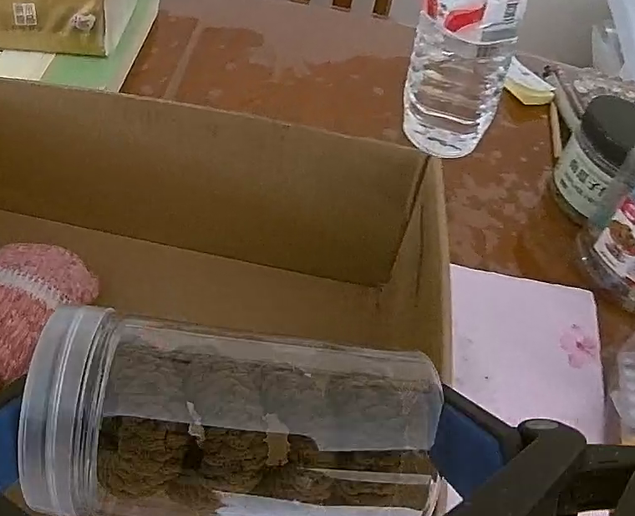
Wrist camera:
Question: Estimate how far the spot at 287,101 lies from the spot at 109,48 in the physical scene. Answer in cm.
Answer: approx. 14.4 cm

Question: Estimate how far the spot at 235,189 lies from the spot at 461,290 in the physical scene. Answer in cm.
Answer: approx. 15.6 cm

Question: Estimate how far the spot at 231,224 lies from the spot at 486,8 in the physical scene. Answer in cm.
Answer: approx. 20.9 cm

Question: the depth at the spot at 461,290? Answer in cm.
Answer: approx. 37.8 cm

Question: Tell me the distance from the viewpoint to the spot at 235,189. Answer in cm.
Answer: approx. 31.6 cm

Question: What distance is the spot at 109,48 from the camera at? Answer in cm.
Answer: approx. 43.9 cm

